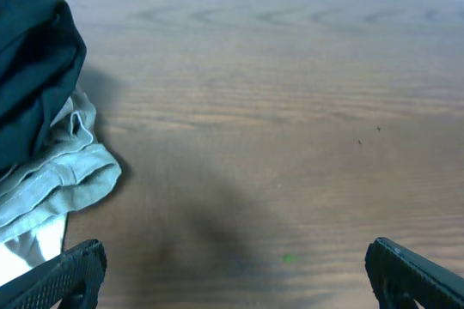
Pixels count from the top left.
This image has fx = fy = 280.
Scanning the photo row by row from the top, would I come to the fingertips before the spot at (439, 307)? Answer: yes
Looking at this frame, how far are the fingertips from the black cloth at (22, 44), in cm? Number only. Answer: 18.9
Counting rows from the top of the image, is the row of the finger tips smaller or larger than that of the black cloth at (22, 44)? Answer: larger
